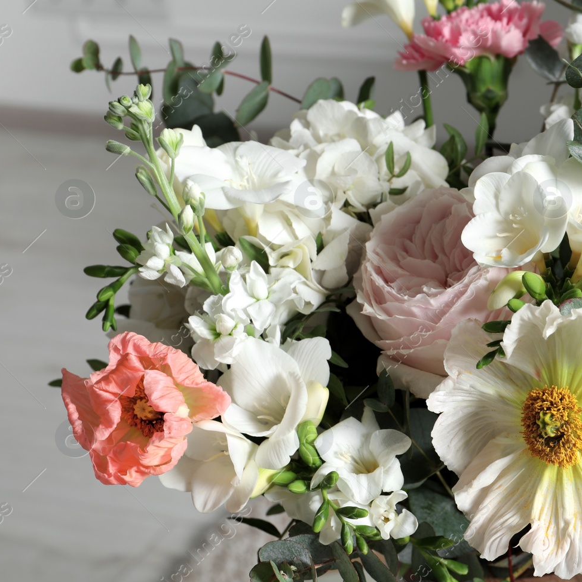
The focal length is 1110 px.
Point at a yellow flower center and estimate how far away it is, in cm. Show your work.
Position in the image: (553, 426)
Endpoints: (540, 388), (567, 466)
Apparent size = √((567 − 540)² + (466 − 388)²) = 83 px
Actual size ≈ 2.9 cm
Distance from the camera = focal length × actual size ÷ apparent size = 1110 × 2.9 ÷ 83 = 38.8 cm
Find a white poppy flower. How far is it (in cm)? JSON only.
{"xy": [579, 431], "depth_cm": 38.5}
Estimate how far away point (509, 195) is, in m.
0.386
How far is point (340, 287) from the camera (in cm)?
43.6
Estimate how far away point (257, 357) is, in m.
0.390
